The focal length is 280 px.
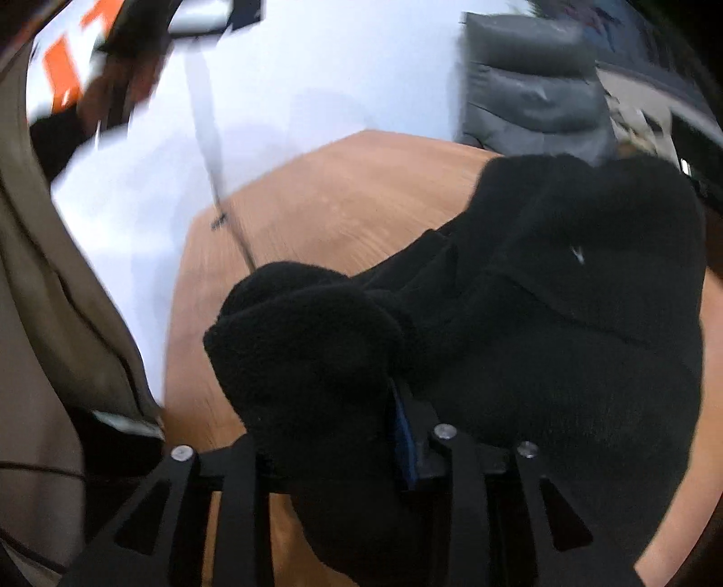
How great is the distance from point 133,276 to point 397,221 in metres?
0.839

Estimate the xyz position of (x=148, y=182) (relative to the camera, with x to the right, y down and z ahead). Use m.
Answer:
(-0.586, -0.349, 0.569)

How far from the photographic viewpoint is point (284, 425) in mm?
77

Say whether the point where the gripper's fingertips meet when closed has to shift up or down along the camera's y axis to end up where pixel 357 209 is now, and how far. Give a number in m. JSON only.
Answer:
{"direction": "up", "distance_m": 0.188}

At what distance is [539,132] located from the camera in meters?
0.641

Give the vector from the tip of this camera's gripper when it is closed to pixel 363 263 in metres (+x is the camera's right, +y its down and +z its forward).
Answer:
(0.009, -0.086, 0.197)

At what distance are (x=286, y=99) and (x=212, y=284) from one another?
0.601 metres

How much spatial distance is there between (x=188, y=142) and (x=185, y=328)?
566mm

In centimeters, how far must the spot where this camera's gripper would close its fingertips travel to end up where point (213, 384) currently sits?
22.8

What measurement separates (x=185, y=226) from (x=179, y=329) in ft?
1.600

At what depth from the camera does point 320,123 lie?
2.376 feet

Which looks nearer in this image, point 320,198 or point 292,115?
point 320,198

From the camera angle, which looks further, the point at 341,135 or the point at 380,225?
the point at 341,135

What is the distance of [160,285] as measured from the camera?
2.481 feet

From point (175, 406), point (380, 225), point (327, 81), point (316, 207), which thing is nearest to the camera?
point (175, 406)

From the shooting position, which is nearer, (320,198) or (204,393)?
(204,393)

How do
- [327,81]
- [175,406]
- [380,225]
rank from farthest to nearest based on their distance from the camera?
[327,81] → [380,225] → [175,406]

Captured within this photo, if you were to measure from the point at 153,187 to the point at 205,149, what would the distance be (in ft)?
0.610

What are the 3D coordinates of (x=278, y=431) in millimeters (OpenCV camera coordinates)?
(-23, 39, 77)

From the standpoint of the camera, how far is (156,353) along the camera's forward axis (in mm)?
871

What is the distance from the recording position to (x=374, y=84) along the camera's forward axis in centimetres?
70.6

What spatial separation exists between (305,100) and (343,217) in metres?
0.550

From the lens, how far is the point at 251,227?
52.5cm

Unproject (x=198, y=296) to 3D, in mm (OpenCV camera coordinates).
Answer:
(-270, -15, 425)

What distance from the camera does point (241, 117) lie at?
1.982 feet

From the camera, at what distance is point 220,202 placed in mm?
730

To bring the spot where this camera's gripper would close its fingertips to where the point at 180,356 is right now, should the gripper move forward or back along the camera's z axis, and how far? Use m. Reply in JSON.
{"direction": "forward", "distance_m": 0.204}
